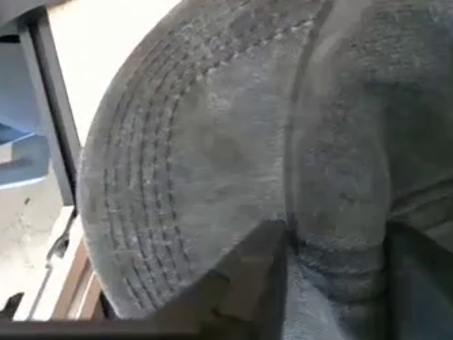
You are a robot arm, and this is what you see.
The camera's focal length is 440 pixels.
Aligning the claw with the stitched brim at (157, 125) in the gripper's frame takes 4.7 cm to the left and 2.1 cm up.
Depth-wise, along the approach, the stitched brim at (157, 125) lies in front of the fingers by 2.2 cm.
